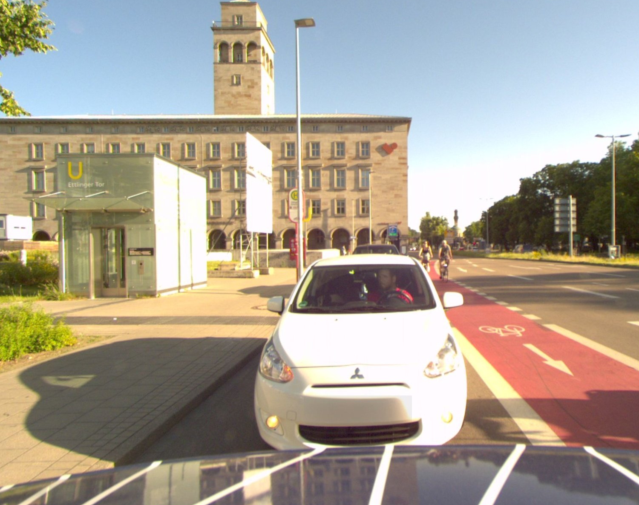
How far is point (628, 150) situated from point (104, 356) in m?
89.8

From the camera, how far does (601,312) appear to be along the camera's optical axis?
7898 millimetres

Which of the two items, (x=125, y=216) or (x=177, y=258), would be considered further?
(x=177, y=258)

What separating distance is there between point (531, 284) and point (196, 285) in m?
12.7

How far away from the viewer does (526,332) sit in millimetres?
6698

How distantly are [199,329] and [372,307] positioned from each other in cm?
468

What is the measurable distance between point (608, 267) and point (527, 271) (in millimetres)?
5001

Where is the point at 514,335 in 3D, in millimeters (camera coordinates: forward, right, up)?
(6548, 3596, -1511)

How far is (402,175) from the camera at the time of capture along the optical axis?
2149 inches

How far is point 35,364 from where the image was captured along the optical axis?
6267 mm

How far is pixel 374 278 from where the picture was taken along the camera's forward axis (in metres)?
4.04

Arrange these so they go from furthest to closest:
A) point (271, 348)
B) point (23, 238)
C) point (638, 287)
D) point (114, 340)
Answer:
point (23, 238)
point (638, 287)
point (114, 340)
point (271, 348)

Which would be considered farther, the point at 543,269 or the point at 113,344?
the point at 543,269

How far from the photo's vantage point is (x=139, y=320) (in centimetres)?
951

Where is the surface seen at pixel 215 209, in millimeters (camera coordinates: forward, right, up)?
(60096, -14159, 6322)

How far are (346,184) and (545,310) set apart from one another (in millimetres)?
48827

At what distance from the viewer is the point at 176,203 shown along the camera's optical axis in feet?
44.9

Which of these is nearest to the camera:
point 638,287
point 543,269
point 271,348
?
point 271,348

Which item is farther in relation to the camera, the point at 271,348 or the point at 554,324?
the point at 554,324

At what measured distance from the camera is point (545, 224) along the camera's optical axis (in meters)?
66.0

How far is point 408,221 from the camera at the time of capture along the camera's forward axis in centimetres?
5459

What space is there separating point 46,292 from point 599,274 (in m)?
22.3

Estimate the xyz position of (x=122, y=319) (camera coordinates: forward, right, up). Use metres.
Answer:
(9.54, -4.18, -1.48)
